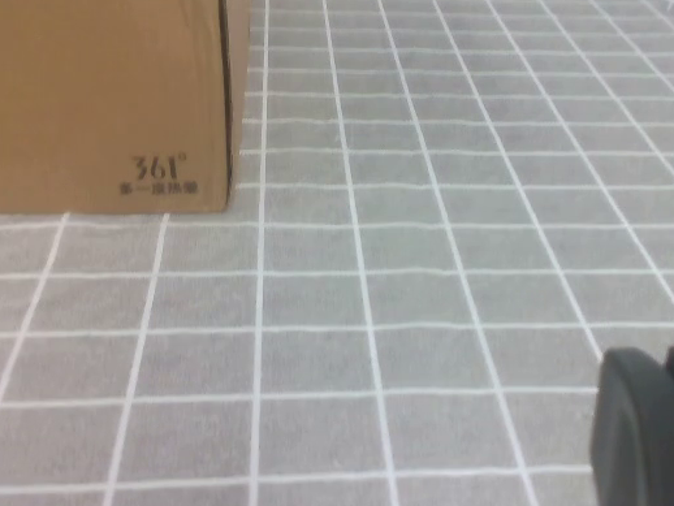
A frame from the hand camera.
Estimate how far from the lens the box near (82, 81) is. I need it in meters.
0.352 m
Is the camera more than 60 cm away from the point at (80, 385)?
no
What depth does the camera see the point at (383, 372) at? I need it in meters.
0.316 m
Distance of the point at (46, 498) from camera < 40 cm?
yes
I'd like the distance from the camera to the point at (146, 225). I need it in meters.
0.392 m
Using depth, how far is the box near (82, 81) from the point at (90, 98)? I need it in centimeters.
0.9 cm
